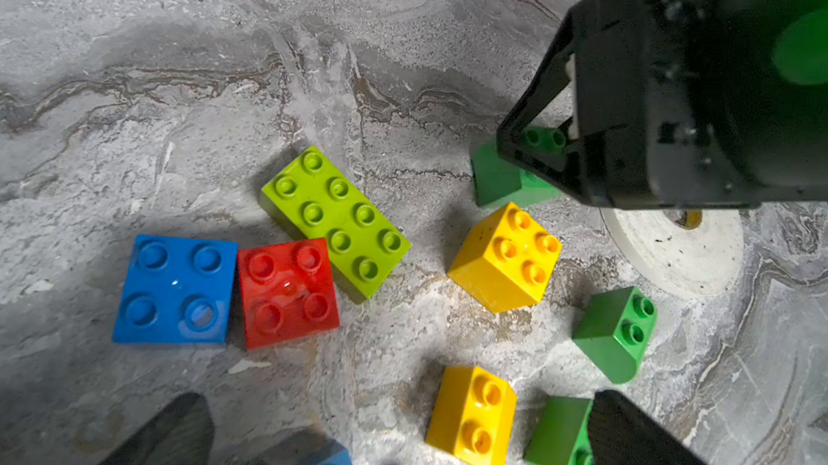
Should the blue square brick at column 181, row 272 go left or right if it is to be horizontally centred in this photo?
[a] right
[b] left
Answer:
a
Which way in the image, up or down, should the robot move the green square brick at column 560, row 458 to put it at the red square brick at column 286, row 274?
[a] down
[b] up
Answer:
b
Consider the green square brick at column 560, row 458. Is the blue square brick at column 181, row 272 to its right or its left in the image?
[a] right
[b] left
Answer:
b
